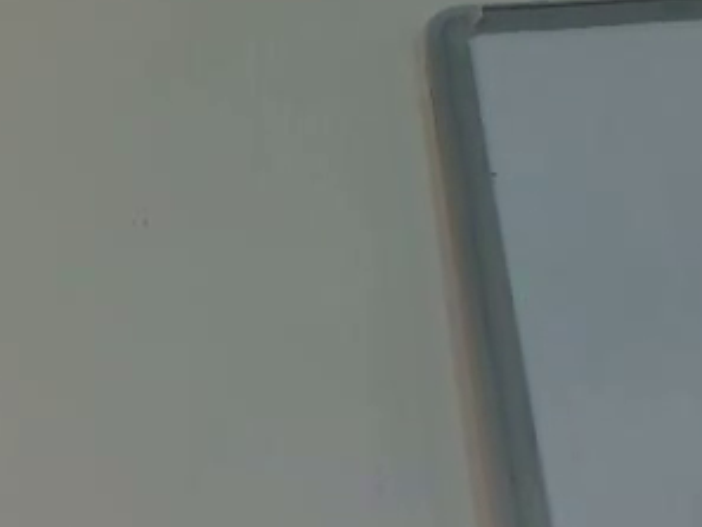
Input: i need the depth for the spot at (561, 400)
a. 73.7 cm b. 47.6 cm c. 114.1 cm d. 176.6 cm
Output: b.
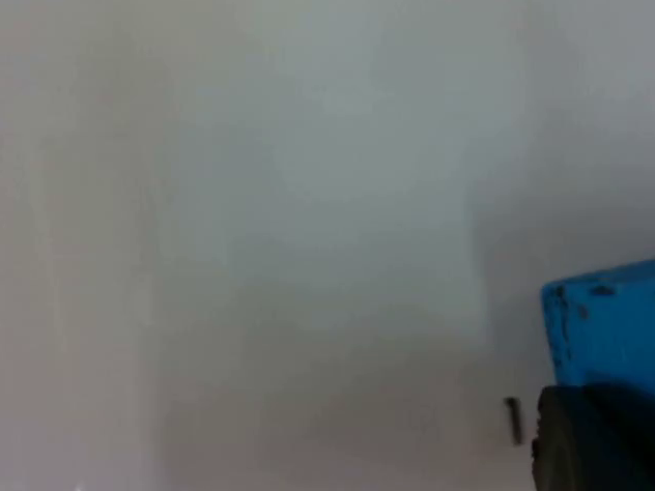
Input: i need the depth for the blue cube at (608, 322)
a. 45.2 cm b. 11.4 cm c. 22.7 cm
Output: b.
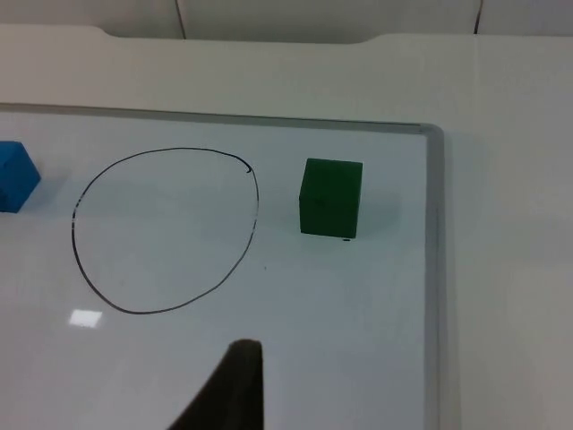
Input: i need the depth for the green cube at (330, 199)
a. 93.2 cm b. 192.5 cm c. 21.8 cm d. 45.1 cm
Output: d.
